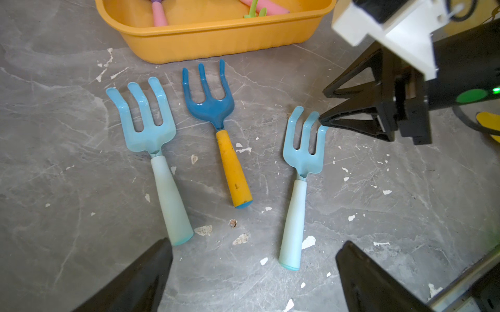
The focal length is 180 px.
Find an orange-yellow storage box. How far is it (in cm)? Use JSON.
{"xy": [221, 40], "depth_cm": 26.3}
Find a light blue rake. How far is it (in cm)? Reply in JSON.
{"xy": [300, 189], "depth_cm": 24.1}
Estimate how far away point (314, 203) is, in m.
0.253
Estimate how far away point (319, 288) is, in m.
0.221
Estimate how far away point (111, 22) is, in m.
0.205
